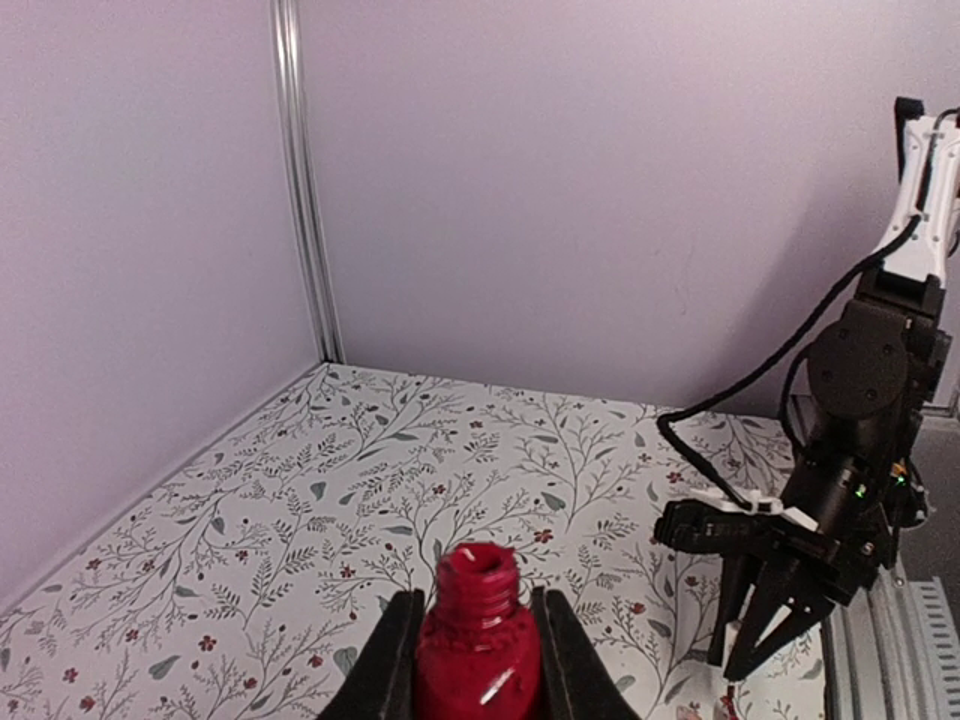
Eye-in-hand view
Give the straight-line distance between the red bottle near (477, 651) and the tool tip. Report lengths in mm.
About 29 millimeters

